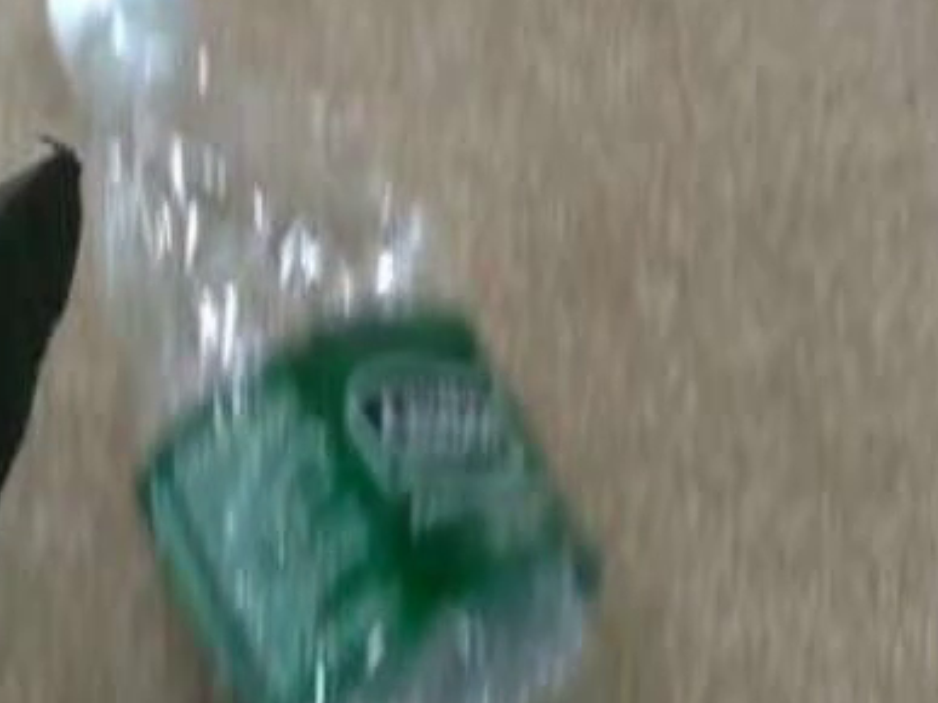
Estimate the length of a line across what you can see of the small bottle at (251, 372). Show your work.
Actual span ≈ 7.5 cm
Opposite edges: (144, 427), (435, 278)
Apparent span = √((435 − 144)² + (427 − 278)²) = 327 px
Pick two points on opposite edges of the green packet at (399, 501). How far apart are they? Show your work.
Actual span ≈ 6.9 cm
Opposite edges: (194, 624), (527, 426)
Apparent span = √((527 − 194)² + (624 − 426)²) = 387 px
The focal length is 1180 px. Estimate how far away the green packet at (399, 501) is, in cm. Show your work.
Depth = focal length × actual span ÷ apparent span = 1180 × 6.9 ÷ 387 = 21.0 cm
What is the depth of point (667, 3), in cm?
38.5
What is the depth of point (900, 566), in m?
0.283
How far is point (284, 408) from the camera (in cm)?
21.7
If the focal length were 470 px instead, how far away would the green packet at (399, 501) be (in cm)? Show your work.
Depth = focal length × actual span ÷ apparent span = 470 × 6.9 ÷ 387 = 8.4 cm
